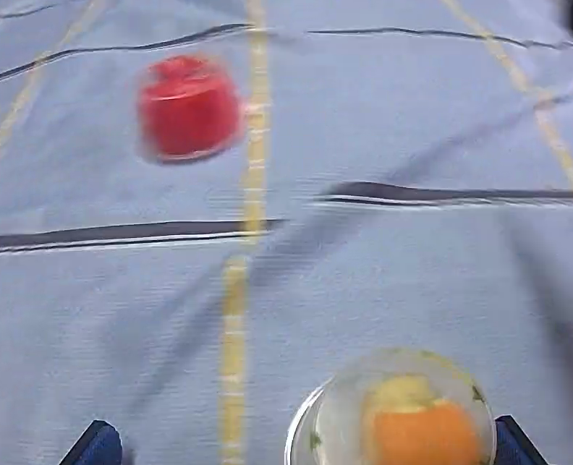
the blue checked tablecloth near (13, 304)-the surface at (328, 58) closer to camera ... blue checked tablecloth near (13, 304)
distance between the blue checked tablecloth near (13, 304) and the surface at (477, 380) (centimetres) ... 17
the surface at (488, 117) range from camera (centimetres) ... 21
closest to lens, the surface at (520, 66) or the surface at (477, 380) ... surface at (477, 380)
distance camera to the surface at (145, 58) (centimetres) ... 26
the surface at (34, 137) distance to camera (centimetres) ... 21
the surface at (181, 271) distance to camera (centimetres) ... 15
